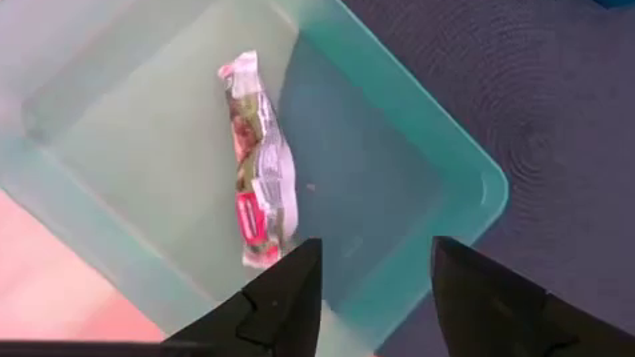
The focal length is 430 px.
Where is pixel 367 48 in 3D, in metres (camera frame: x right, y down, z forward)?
(0.028, -0.073, 0.241)

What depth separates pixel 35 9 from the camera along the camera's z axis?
0.22m

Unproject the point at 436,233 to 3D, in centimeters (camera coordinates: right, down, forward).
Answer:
(8.0, 3.7, 28.8)

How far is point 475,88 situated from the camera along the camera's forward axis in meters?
0.31

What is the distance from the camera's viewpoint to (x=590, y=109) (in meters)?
0.33

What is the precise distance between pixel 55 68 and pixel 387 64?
199mm

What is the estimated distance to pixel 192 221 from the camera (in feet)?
0.93

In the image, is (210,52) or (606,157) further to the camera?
(606,157)

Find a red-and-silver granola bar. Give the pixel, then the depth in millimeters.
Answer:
[256,157], 260 millimeters

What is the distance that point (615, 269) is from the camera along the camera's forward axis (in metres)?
0.33

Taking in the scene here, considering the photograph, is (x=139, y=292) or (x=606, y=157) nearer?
(x=139, y=292)

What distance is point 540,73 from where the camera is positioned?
1.054 ft

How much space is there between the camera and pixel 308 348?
0.09 m

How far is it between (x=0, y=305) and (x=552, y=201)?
381 mm

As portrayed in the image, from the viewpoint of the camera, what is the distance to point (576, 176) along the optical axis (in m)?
0.33

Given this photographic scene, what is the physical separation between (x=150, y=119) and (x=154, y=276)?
0.330 ft

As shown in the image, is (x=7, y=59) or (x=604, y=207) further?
(x=604, y=207)

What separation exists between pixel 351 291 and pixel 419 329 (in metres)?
0.06
